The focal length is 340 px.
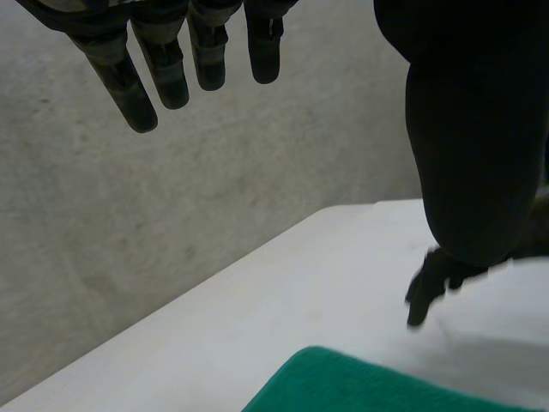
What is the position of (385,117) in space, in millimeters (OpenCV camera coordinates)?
(404, -337, 1232)

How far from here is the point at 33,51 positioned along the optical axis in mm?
552

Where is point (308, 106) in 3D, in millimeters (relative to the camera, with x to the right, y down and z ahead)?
(95, -295, 971)

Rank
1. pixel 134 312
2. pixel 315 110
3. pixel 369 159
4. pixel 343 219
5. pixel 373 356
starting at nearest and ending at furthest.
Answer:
pixel 373 356 → pixel 134 312 → pixel 343 219 → pixel 315 110 → pixel 369 159

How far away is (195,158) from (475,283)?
0.570m

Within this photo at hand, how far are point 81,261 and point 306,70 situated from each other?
75.7 cm

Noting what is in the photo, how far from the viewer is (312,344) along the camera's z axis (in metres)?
0.404

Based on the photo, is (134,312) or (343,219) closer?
(134,312)

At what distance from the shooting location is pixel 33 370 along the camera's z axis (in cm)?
53.9

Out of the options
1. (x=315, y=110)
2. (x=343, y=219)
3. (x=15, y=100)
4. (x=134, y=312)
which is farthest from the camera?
(x=315, y=110)

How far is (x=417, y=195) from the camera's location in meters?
1.362

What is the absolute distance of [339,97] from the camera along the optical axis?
1.062 metres

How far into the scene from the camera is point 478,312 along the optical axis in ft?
1.198

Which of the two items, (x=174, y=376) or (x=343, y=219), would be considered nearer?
(x=174, y=376)

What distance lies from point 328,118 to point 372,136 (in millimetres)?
235

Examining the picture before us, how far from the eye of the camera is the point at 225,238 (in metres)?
0.779

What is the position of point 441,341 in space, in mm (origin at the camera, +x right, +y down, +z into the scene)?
(171, 136, 344)

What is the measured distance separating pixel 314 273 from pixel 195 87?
18.74 inches

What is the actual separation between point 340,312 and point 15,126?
576 millimetres

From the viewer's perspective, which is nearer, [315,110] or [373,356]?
[373,356]

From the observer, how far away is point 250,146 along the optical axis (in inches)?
32.77

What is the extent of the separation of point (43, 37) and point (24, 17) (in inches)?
1.35

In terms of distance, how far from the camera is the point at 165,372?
44.7cm
